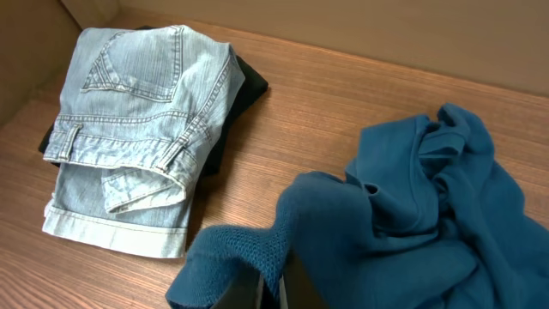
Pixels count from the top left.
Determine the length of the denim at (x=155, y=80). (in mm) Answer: roughly 296 mm
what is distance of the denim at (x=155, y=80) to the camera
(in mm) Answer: roughly 371 mm
